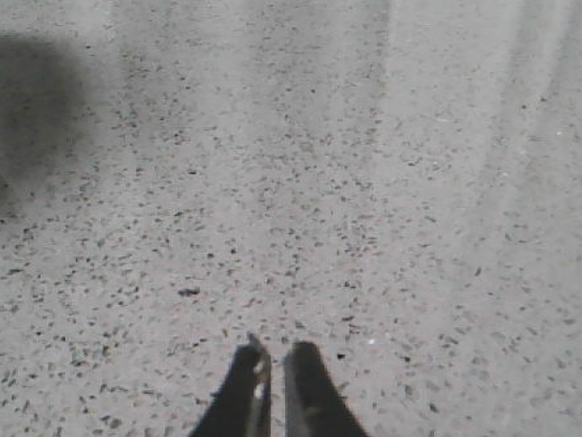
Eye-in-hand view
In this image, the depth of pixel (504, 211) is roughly 22.6 cm.
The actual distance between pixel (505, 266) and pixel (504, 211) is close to 3.0 cm.
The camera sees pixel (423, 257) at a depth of 20.5 cm.
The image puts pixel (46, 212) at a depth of 21.9 cm.
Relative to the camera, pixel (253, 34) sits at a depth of 35.4 cm.
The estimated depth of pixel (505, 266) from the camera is 20.3 cm.
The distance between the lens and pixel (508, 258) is 20.6 cm.
